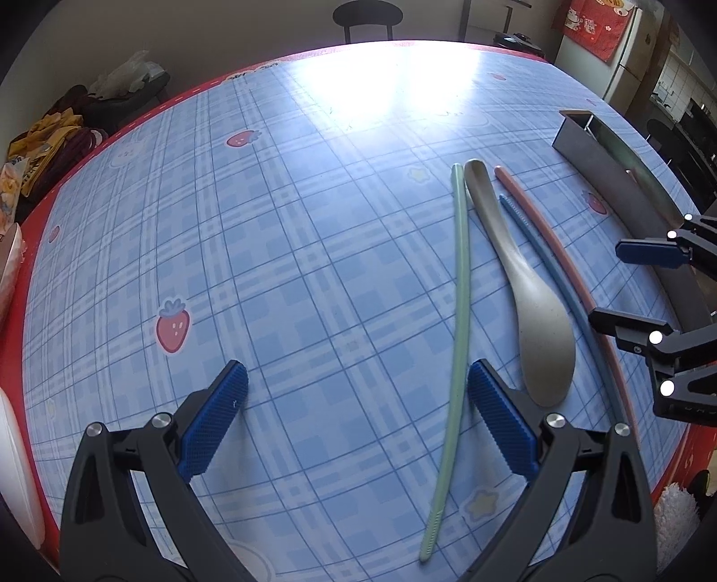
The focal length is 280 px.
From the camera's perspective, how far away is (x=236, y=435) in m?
0.10

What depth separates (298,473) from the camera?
96mm

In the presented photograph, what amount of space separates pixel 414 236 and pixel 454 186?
0.05 metres

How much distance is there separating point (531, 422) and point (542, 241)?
0.12m

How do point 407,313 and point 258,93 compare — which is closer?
point 407,313

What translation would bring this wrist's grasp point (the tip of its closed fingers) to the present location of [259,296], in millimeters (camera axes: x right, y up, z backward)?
(-49, 30, 0)

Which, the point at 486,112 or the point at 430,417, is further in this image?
the point at 486,112

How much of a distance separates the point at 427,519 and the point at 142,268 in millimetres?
212

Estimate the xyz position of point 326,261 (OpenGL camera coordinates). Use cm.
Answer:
(-1.6, 1.3, -13.9)

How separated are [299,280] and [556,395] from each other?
14.1 centimetres

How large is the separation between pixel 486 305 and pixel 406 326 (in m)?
0.04

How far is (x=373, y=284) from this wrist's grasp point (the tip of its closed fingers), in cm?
3.7

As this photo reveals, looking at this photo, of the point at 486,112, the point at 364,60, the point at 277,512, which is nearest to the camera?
the point at 277,512

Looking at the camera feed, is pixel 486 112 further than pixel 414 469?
Yes

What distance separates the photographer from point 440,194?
0.522 feet

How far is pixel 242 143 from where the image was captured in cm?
18.8

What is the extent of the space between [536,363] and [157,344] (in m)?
0.19

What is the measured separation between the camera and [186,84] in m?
0.65

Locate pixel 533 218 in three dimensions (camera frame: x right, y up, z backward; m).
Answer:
(0.113, 0.045, -0.150)

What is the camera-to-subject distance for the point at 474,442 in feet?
0.33

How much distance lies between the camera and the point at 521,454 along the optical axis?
6.1cm

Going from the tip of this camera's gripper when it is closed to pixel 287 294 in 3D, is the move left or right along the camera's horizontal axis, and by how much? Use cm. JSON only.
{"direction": "left", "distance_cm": 3.4}

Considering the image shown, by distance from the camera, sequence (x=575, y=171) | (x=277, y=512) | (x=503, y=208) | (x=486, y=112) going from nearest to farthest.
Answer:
(x=277, y=512) < (x=503, y=208) < (x=575, y=171) < (x=486, y=112)

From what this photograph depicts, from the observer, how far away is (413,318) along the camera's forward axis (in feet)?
0.41

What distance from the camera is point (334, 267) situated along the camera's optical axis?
0.14m

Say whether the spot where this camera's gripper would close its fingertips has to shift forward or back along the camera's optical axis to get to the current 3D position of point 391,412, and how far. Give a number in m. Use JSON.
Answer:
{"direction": "back", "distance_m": 0.023}

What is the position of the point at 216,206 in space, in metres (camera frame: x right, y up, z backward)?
(-0.093, 0.053, -0.158)
